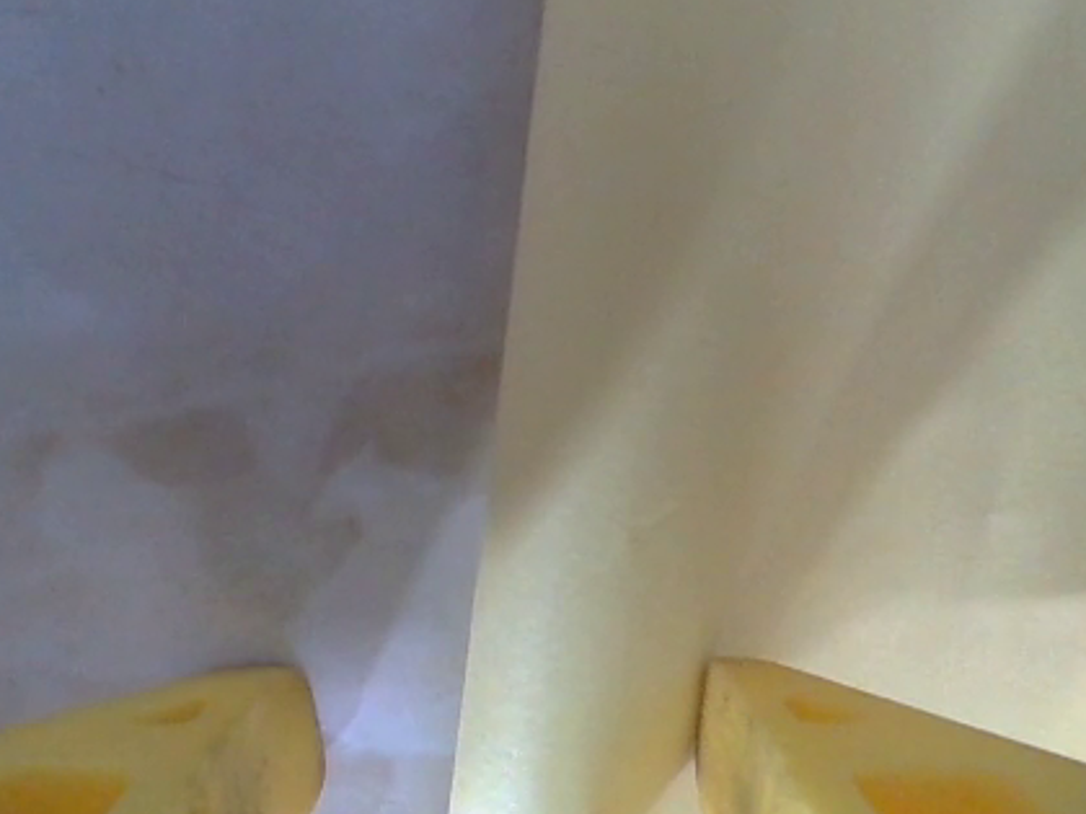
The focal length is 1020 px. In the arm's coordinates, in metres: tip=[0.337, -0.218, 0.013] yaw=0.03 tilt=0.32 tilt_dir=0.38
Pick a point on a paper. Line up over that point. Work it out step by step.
Paper: at (890, 223)
Spot straight below the gripper: (489, 696)
Offset right in the picture ≈ 0.036 m
Offset up in the picture ≈ 0.044 m
Picture right, in the arm's axes = (cos(yaw), sin(yaw)) = (cos(0.03), sin(0.03)) = (1.000, 0.030)
Picture up, in the arm's axes = (-sin(yaw), cos(yaw)) = (-0.030, 1.000)
Move = offset right × picture right + offset up × picture up = 0.036 × (1.000, 0.030) + 0.044 × (-0.030, 1.000) = (0.035, 0.045) m
New position = tip + move = (0.337, -0.218) + (0.035, 0.045) = (0.372, -0.173) m
Length of the move = √(0.035² + 0.045²) = 0.057 m
Lined up to begin with (within 0.02 m)? 0.057 ≥ 0.02, so no
